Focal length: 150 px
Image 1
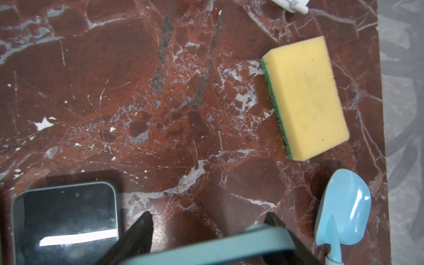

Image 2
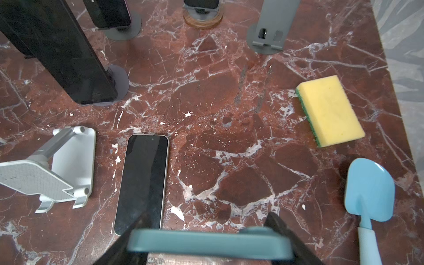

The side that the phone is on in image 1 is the left.
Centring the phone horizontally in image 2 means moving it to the right.
